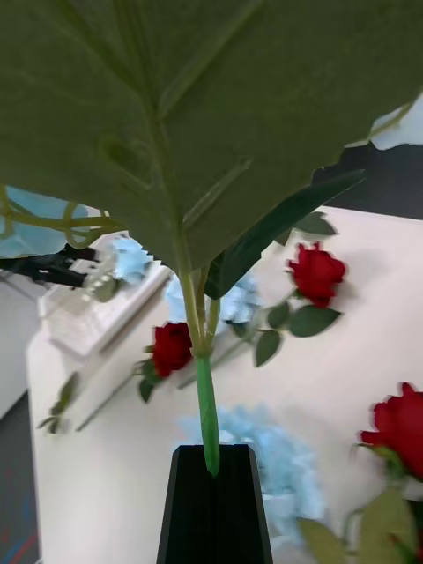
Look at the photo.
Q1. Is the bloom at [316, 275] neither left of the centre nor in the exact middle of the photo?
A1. yes

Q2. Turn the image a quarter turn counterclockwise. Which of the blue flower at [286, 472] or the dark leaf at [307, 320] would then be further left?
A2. the dark leaf

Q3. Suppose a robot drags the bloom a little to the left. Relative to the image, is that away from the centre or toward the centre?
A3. toward the centre

